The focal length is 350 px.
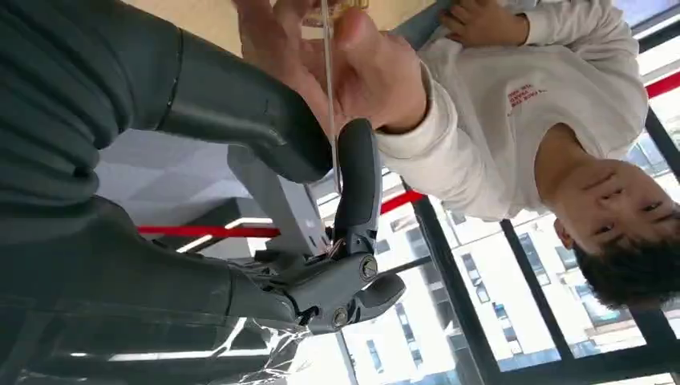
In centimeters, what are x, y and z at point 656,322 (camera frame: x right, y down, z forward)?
(217.3, 87.5, 236.8)

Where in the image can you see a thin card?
(327, 89)

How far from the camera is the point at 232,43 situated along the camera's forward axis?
480mm

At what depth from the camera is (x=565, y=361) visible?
2600 millimetres

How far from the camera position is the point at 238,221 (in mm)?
3200

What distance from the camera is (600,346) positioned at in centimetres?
251.5

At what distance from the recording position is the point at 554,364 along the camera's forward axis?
2.63 metres

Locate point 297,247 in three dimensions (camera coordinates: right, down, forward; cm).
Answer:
(-15.3, 18.5, 122.5)

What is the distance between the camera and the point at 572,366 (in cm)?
257.5

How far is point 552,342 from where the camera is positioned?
8.790 feet

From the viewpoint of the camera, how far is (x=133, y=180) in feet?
7.44

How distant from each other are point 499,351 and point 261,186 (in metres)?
2.60
